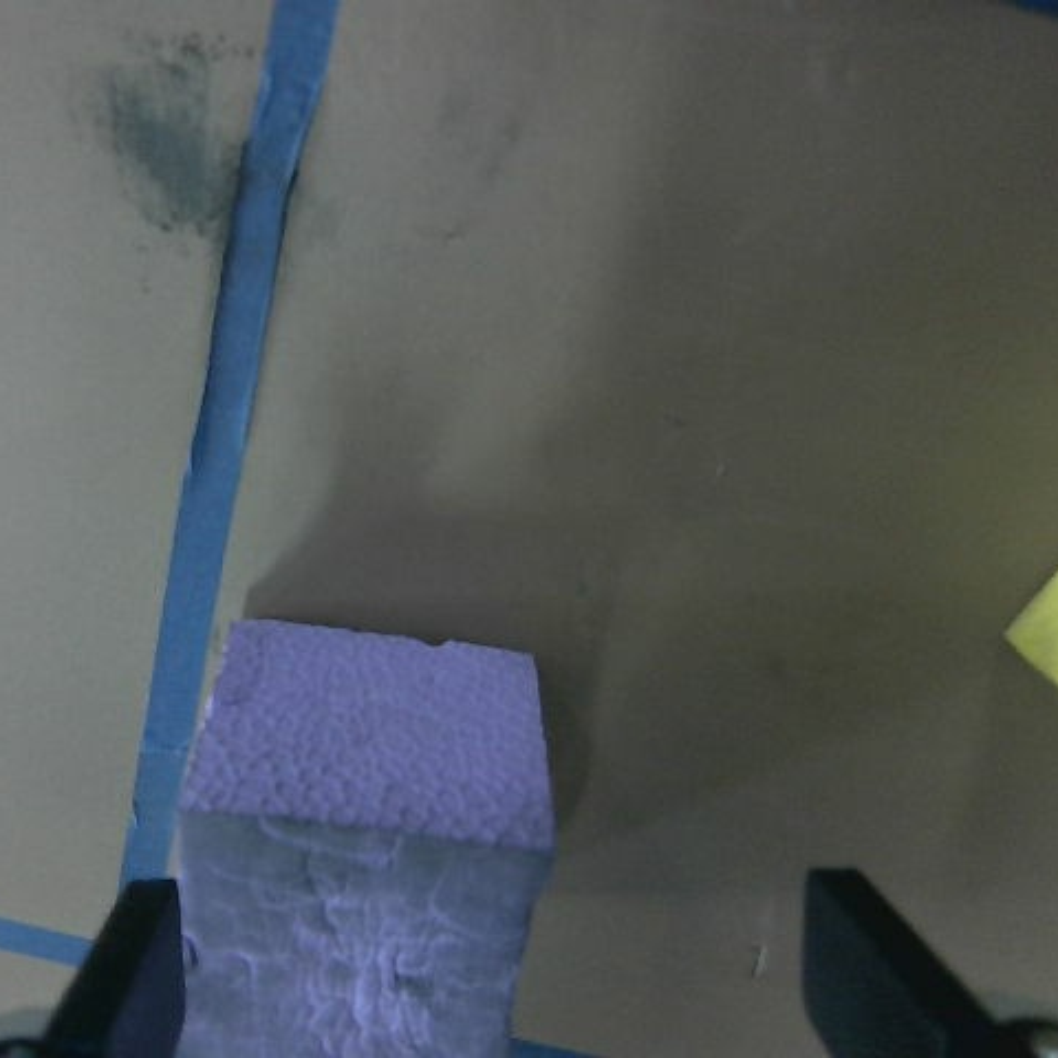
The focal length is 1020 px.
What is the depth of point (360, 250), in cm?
17.3
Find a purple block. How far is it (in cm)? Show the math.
Pixel: (342, 728)
Edge pixels: (208, 712), (546, 752)
Span in pixels = √((546 - 208)² + (752 - 712)²) = 340 px
True span ≈ 5.7 cm
Depth = focal length × true span / span in pixels = 1020 × 5.7 / 340 = 17.1 cm
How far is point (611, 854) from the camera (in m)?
0.22
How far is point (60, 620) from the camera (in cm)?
20.5
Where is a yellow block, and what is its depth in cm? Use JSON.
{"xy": [1056, 633], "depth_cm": 18.2}
